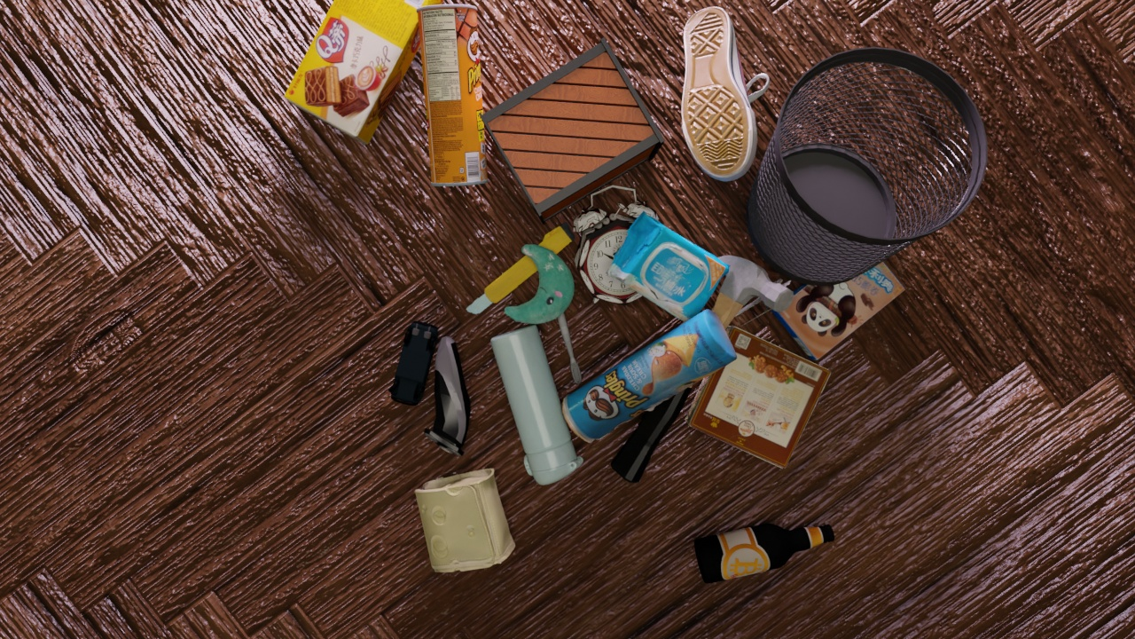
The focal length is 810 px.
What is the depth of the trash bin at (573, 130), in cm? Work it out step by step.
Opposite edges: (509, 167), (637, 90)
True size across the view ≈ 18.8 cm
Size in the image = √((637 - 509)² + (167 - 90)²) = 149 px
Depth = focal length × true size / size in the image = 810 × 18.8 / 149 = 102.2 cm
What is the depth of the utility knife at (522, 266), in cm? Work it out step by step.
Opposite edges: (472, 313), (569, 228)
True size across the view ≈ 17.3 cm
Size in the image = √((569 - 472)² + (313 - 228)²) = 129 px
Depth = focal length × true size / size in the image = 810 × 17.3 / 129 = 108.6 cm
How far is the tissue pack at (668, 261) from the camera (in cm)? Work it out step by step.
Opposite edges: (623, 242), (711, 296)
True size across the view ≈ 12.8 cm
Size in the image = √((711 - 623)² + (296 - 242)²) = 103 px
Depth = focal length × true size / size in the image = 810 × 12.8 / 103 = 100.7 cm
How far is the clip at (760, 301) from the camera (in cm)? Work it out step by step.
Opposite edges: (733, 321), (801, 283)
True size across the view ≈ 10.3 cm
Size in the image = √((801 - 733)² + (321 - 283)²) = 78 px
Depth = focal length × true size / size in the image = 810 × 10.3 / 78 = 107.0 cm
